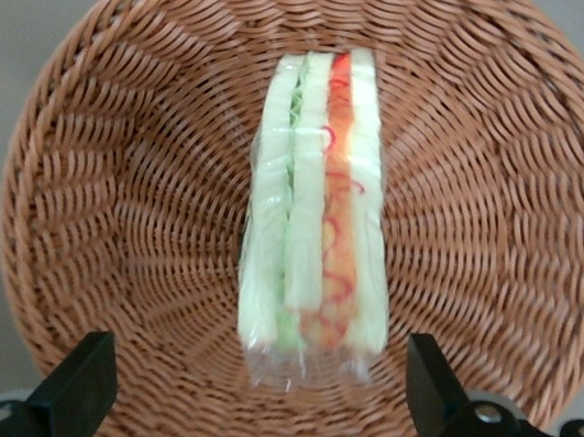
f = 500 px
Measured only along the gripper's pointing direction, how far away from the fingertips is the basket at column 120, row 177?
1) 61 mm
2) 113 mm
2
Determine the lateral and vertical displacement of the end effector required to align it with the sandwich in the tool frame.
1) right by 16 mm and up by 34 mm
2) right by 16 mm and down by 34 mm
1
What is the up/down distance the TCP must travel in the tool frame to align with the basket?
1) up by 37 mm
2) down by 37 mm
1
How much distance separates the camera from the sandwich?
1) 366 mm
2) 174 mm
2
